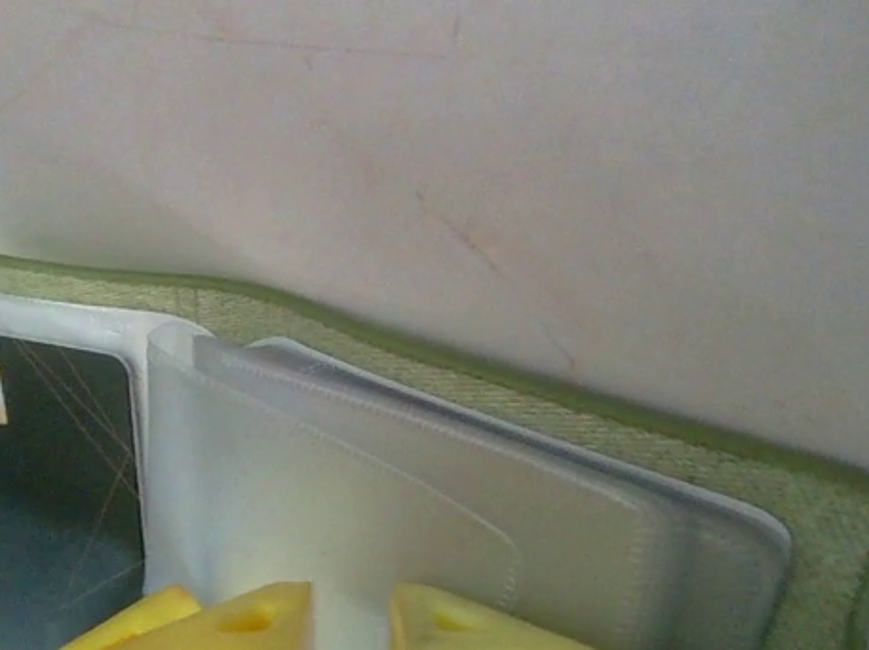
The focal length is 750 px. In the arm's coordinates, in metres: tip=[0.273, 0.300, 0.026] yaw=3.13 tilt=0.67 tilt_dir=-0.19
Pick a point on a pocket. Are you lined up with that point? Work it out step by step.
Pocket: at (463, 521)
Going straight down, the gripper lands at: (389, 586)
Error right in the picture ≈ 0.010 m
Error up in the picture ≈ 0.014 m
Picture right, in the arm's axes = (cos(yaw), sin(yaw)) = (cos(3.13), sin(3.13)) = (-1.000, 0.012)
Picture up, in the arm's axes = (-sin(yaw), cos(yaw)) = (-0.012, -1.000)
Move = error right × picture right + error up × picture up = 0.010 × (-1.000, 0.012) + 0.014 × (-0.012, -1.000) = (-0.010, -0.014) m
Goal = tip + move = (0.273, 0.300) + (-0.010, -0.014) = (0.263, 0.286) m
Distance to move = √((-0.010)² + (-0.014)²) = 0.017 m
Lined up (within 0.02 m)? 0.017 < 0.02, so yes
